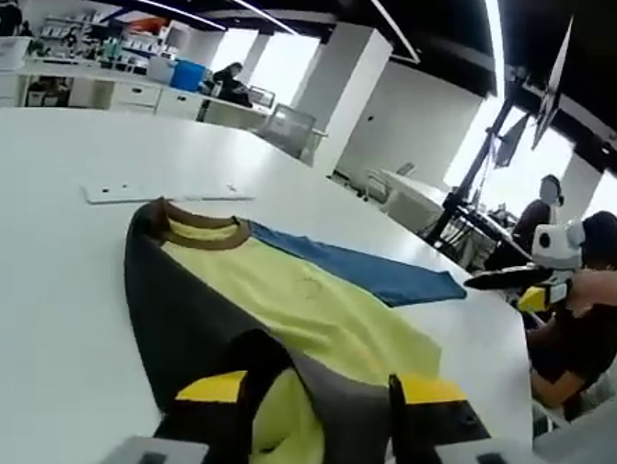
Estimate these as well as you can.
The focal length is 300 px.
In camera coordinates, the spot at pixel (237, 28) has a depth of 5.750 m.
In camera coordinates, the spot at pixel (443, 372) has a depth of 0.284 m.
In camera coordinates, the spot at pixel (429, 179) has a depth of 4.478 m.
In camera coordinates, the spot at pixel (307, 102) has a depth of 4.246 m.
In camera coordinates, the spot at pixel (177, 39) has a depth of 3.921 m.
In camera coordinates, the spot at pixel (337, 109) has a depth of 4.028 m.
